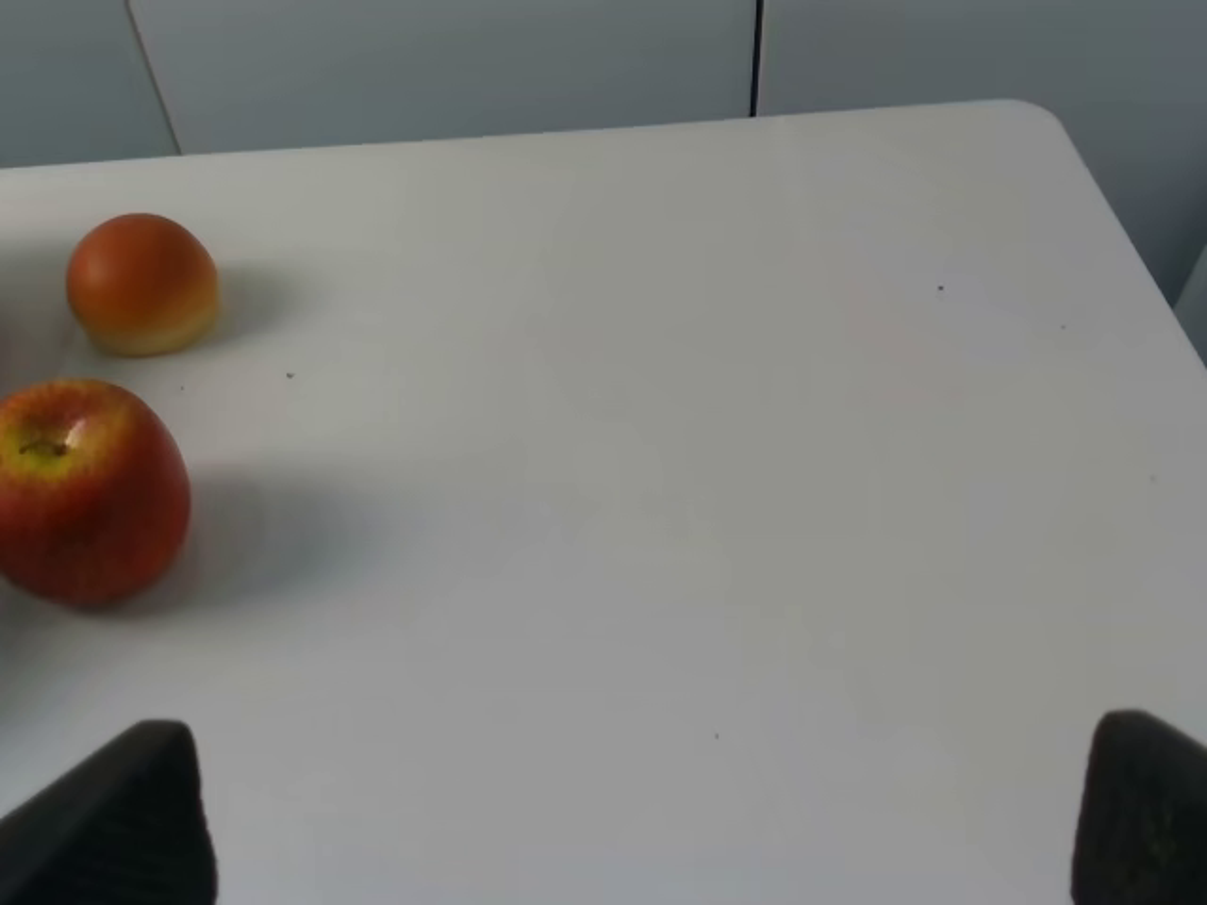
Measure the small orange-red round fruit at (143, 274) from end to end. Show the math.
Physical size ≈ 6.6 cm
Edge pixels: (143, 213), (143, 355)
Size in pixels = 355 - 213 = 142 px
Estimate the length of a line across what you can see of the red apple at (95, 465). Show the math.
Physical size ≈ 8.6 cm
Edge pixels: (95, 379), (95, 606)
Size in pixels = 606 - 379 = 227 px
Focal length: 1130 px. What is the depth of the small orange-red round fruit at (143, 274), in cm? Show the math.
Depth = focal length × physical size / size in pixels = 1130 × 6.6 / 142 = 52.5 cm
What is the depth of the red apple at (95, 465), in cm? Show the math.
Depth = focal length × physical size / size in pixels = 1130 × 8.6 / 227 = 42.8 cm
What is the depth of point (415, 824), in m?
0.388
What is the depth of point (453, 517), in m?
0.476
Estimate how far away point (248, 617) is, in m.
0.446
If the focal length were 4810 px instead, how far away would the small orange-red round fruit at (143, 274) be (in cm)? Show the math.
Depth = focal length × physical size / size in pixels = 4810 × 6.6 / 142 = 223.6 cm
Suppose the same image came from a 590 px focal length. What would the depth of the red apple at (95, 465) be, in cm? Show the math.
Depth = focal length × physical size / size in pixels = 590 × 8.6 / 227 = 22.4 cm
